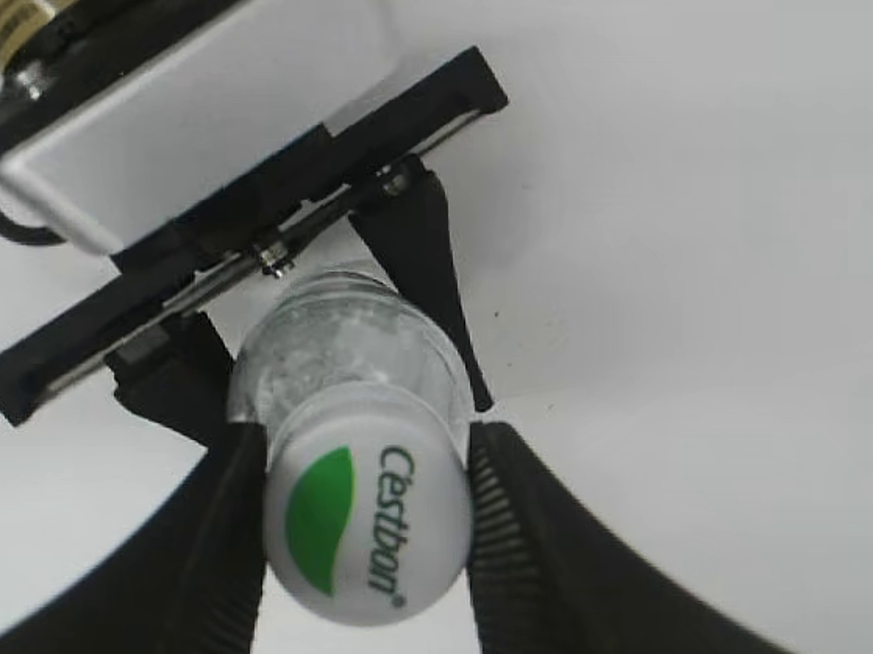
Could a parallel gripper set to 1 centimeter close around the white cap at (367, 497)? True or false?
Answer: false
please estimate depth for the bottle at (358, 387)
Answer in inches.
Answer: 4.5 inches
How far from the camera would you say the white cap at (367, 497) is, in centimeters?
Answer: 10.3 centimeters
